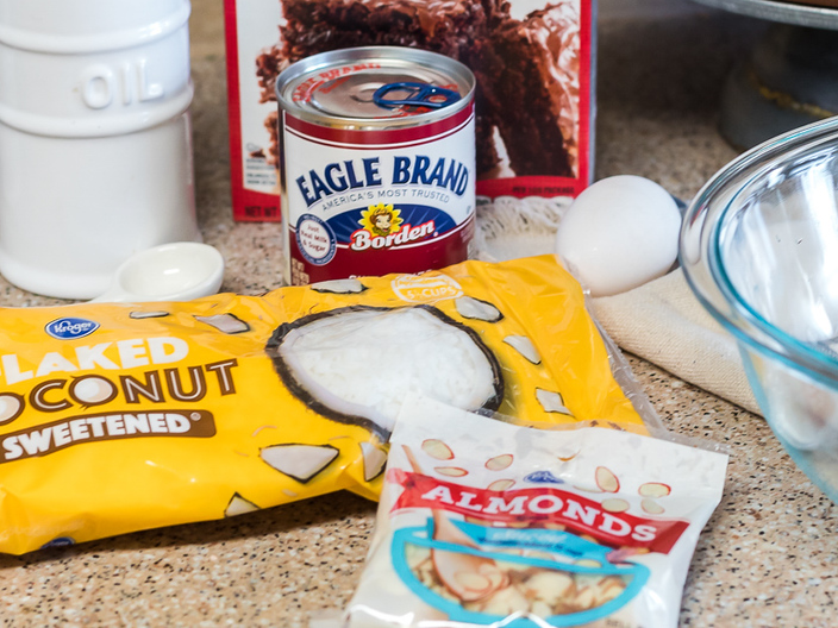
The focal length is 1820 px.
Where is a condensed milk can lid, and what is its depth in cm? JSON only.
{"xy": [375, 88], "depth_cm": 68.6}
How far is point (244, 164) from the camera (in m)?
0.78
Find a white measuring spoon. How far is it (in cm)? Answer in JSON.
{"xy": [167, 274], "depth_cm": 71.5}
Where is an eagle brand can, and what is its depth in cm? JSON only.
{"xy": [375, 162], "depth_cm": 65.8}
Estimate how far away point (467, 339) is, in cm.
63.8
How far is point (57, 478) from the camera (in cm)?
58.0
